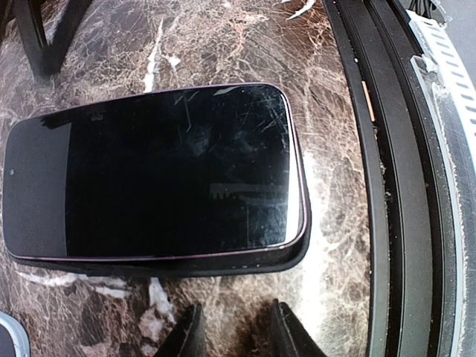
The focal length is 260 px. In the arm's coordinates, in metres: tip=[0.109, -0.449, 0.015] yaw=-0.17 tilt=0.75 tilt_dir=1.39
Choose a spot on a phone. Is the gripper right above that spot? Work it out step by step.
Phone: at (190, 172)
Where the gripper would land: (237, 313)
Error right in the image ~ -0.017 m
Error up in the image ~ 0.055 m
Image right, in the arm's axes = (cos(yaw), sin(yaw)) = (cos(-0.17), sin(-0.17)) = (0.986, -0.169)
Image up, in the arm's axes = (-sin(yaw), cos(yaw)) = (0.169, 0.986)
Move = error right * image right + error up * image up = -0.017 * (0.986, -0.169) + 0.055 * (0.169, 0.986) = (-0.007, 0.057) m
Target = tip + move = (0.109, -0.449) + (-0.007, 0.057) = (0.102, -0.392) m
Length of the move = sqrt((-0.007)**2 + 0.057**2) = 0.057 m
Lined up (within 0.02 m)? 0.057 >= 0.02, so no
